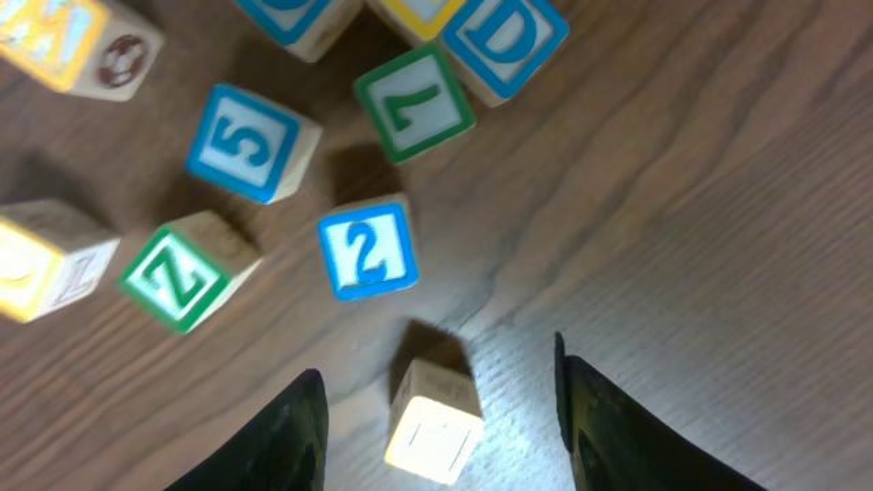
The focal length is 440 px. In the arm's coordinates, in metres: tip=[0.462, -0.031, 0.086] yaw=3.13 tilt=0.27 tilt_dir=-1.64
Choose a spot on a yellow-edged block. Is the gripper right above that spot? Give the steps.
Yellow-edged block: at (438, 423)
Where the gripper would land: (429, 290)
Offset right in the picture ≈ 0.003 m
Offset up in the picture ≈ -0.043 m
Picture right, in the arm's axes = (cos(yaw), sin(yaw)) = (cos(3.13), sin(3.13)) = (-1.000, 0.012)
Picture up, in the arm's axes = (-sin(yaw), cos(yaw)) = (-0.012, -1.000)
Move = offset right · picture right + offset up · picture up = 0.003 · (-1.000, 0.012) + (-0.043) · (-0.012, -1.000) = (-0.002, 0.043) m
Target = tip + move = (0.462, -0.031) + (-0.002, 0.043) = (0.460, 0.012) m
Distance to move = √((-0.002)² + 0.043²) = 0.043 m
Lined up (within 0.02 m)? 0.043 ≥ 0.02, so no
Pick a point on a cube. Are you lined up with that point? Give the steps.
Cube: at (195, 263)
Where the gripper would land: (429, 290)
Offset right in the picture ≈ -0.080 m
Offset up in the picture ≈ 0.018 m
Picture right, in the arm's axes = (cos(yaw), sin(yaw)) = (cos(3.13), sin(3.13)) = (-1.000, 0.012)
Picture up, in the arm's axes = (-sin(yaw), cos(yaw)) = (-0.012, -1.000)
Move = offset right · picture right + offset up · picture up = -0.080 · (-1.000, 0.012) + 0.018 · (-0.012, -1.000) = (0.080, -0.019) m
Target = tip + move = (0.462, -0.031) + (0.080, -0.019) = (0.542, -0.050) m
Distance to move = √(0.080² + (-0.019)²) = 0.082 m
Lined up (within 0.02 m)? 0.082 ≥ 0.02, so no
